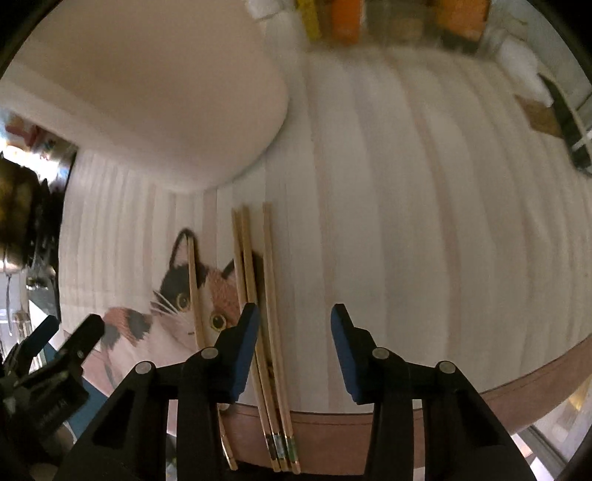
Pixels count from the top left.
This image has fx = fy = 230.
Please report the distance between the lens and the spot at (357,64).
158 millimetres from the camera.
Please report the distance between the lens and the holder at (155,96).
77 millimetres from the camera.
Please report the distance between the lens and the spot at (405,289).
135 millimetres from the camera.
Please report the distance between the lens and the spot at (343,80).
160 millimetres from the camera.
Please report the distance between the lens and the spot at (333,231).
151 millimetres from the camera.
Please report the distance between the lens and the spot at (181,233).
184 millimetres from the camera.
